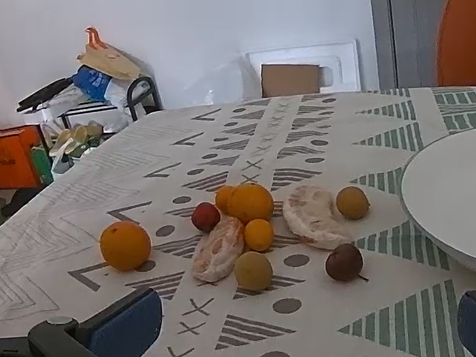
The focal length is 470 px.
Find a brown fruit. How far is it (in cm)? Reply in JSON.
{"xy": [343, 263], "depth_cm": 30.8}
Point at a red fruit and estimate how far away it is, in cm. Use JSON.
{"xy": [205, 215], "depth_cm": 38.5}
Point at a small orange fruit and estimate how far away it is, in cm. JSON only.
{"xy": [257, 230], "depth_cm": 35.5}
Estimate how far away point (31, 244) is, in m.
0.411
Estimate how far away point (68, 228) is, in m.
0.429
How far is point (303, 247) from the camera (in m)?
0.357
